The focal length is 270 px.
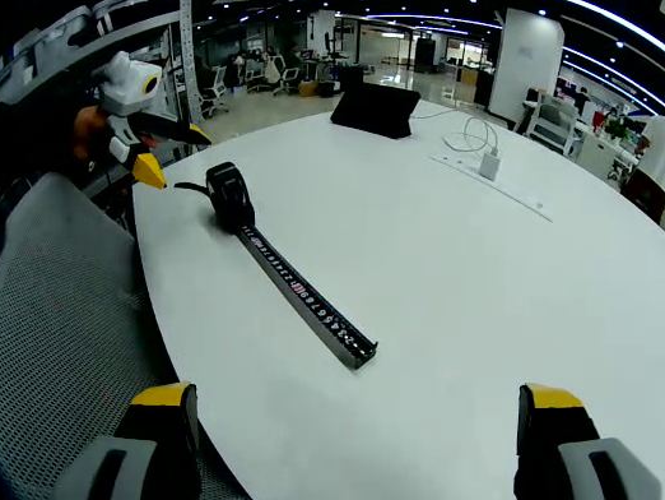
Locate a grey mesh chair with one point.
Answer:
[47, 333]

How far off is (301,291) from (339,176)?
0.268 m

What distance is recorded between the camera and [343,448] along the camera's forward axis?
16.8 centimetres

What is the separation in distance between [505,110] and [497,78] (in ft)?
2.308

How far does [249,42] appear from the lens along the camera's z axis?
14.015 feet

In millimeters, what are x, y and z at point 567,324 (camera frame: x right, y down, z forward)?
(282, 87, 225)

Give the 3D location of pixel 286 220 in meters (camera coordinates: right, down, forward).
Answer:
(-0.066, -0.043, 0.379)

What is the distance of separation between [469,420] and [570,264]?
0.999ft

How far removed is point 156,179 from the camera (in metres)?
0.239

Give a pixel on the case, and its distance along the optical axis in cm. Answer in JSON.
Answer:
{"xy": [227, 193], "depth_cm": 33.2}

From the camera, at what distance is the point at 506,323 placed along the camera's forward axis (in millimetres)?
240

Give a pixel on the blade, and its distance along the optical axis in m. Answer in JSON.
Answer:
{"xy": [302, 291], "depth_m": 0.272}

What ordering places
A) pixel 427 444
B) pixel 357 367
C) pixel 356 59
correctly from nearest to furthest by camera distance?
1. pixel 427 444
2. pixel 357 367
3. pixel 356 59

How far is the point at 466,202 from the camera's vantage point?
0.410 m

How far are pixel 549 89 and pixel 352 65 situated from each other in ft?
12.945

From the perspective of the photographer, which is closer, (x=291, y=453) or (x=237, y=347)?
(x=291, y=453)

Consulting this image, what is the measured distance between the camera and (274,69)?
14.285 feet

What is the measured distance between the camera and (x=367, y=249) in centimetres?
33.0

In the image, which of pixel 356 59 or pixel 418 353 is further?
pixel 356 59

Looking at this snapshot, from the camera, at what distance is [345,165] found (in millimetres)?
506
